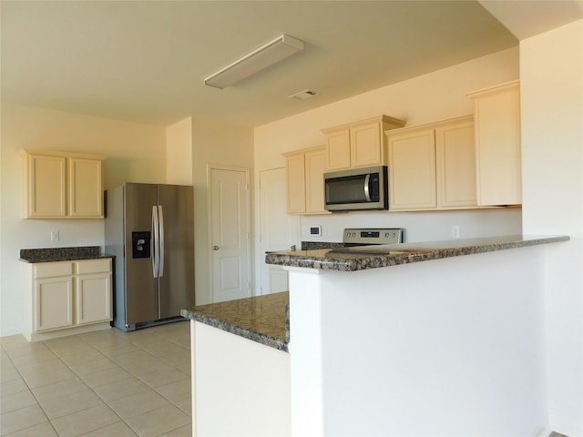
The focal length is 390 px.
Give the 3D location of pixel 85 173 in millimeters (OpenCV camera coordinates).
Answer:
(-2400, -524, 4484)

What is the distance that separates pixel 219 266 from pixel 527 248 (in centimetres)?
395

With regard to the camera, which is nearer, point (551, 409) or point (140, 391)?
point (551, 409)

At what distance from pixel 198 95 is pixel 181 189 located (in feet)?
3.94

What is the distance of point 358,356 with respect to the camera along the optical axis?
1.06m

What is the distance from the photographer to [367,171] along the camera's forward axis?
12.3 ft

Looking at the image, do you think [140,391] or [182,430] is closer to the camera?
[182,430]

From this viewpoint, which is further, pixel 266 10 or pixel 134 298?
pixel 134 298

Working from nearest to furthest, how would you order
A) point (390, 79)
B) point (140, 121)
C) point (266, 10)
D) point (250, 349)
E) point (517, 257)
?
point (250, 349)
point (517, 257)
point (266, 10)
point (390, 79)
point (140, 121)

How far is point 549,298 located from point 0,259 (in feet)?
16.7

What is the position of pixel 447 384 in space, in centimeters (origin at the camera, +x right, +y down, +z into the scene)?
(57, 60, 139)

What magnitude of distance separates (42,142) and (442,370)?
488 cm

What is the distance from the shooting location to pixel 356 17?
2674mm

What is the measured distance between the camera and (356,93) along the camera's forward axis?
4.23 meters

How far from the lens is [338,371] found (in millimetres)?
1011

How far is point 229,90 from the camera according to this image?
4.06 meters

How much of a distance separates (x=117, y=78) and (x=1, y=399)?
280 centimetres

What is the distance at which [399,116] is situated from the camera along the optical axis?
390 centimetres

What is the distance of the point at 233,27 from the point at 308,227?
8.75 ft

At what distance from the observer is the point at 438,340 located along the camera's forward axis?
136 centimetres

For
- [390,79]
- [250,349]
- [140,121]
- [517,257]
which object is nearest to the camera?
[250,349]

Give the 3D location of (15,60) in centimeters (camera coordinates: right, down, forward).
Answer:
(-232, -133, 323)

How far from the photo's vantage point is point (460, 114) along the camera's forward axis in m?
3.44
